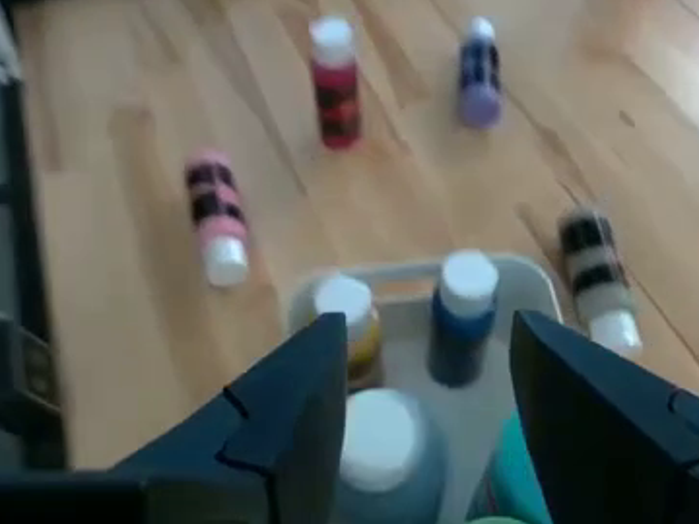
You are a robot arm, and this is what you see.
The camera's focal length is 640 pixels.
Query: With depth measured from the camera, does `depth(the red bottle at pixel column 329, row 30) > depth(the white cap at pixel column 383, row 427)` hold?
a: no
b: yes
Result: b
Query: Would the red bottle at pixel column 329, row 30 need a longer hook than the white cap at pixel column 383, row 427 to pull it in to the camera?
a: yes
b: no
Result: a
